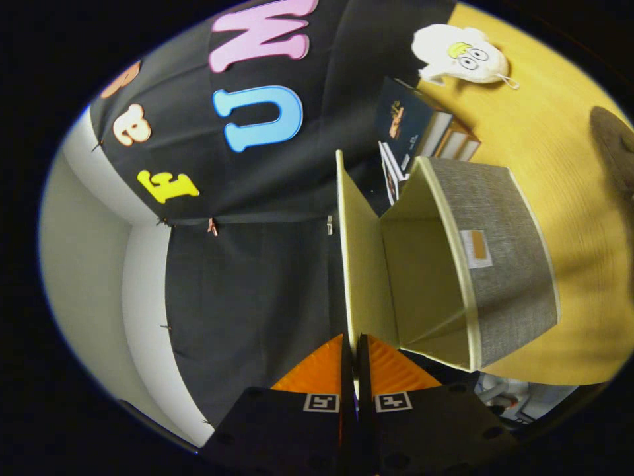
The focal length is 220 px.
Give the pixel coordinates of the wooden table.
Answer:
(563, 164)

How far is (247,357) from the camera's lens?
36.80 inches

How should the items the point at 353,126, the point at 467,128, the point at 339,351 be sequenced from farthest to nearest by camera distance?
the point at 353,126, the point at 467,128, the point at 339,351

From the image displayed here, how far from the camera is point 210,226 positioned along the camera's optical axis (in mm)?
1244

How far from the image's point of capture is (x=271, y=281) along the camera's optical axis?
1092 millimetres

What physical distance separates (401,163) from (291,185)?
0.72 metres

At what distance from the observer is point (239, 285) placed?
109.6cm

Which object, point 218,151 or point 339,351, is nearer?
point 339,351

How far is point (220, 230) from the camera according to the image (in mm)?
1244

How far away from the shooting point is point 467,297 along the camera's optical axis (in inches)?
5.39

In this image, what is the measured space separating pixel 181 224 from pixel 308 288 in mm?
1012

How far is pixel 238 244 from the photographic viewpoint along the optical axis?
3.921 feet

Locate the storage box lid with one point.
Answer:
[358, 265]

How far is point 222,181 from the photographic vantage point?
97.5cm

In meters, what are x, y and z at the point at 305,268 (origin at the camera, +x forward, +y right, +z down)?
(1.105, -0.062, 0.179)

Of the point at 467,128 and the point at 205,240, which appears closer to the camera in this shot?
the point at 467,128

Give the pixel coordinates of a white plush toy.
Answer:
(459, 53)

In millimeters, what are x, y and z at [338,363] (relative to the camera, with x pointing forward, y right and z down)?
(98, 8, 77)

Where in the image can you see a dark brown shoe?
(629, 164)

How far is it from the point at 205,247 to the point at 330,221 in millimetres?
778

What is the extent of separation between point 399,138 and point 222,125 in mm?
657
